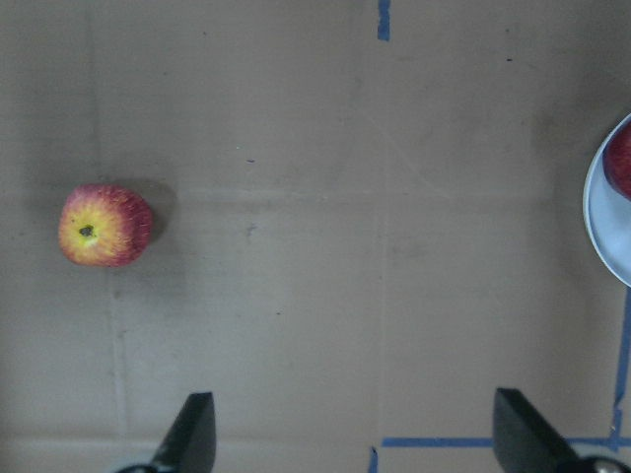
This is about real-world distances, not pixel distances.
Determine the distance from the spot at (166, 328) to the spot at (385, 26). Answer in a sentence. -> The direct distance between the spot at (166, 328) and the spot at (385, 26) works out to 0.335 m.
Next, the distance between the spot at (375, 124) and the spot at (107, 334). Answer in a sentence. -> Taking depth into account, the spot at (375, 124) and the spot at (107, 334) are 0.313 m apart.
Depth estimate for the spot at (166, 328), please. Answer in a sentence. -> The spot at (166, 328) lies at roughly 0.426 m from the camera.
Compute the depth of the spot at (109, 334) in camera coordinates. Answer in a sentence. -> The estimated depth of the spot at (109, 334) from the camera is 0.426 m.
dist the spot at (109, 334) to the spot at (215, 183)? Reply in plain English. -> Straight-line distance, the spot at (109, 334) to the spot at (215, 183): 0.175 m.
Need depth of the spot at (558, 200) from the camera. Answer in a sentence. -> From where the picture was taken, the spot at (558, 200) is about 0.411 m away.
